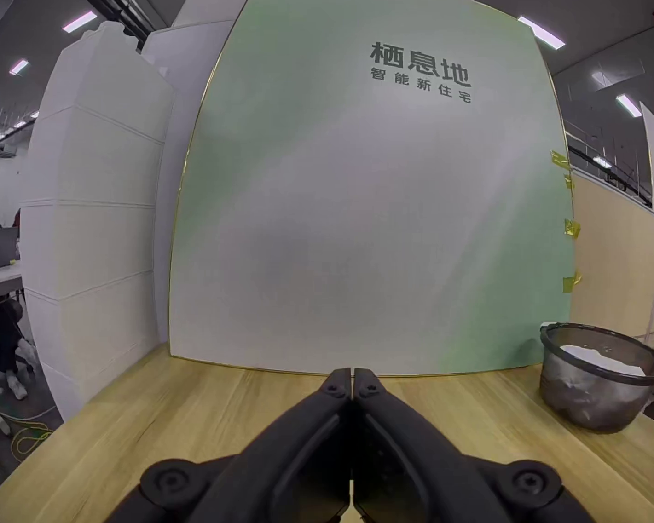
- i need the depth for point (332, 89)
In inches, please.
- 22.1 in.
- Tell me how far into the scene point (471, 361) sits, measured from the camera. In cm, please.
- 57.3 cm.
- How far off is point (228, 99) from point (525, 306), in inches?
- 37.7 in.
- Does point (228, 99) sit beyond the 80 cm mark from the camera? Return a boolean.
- False
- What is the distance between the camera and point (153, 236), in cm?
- 54.4 cm.
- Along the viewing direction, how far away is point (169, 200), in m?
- 0.540 m.
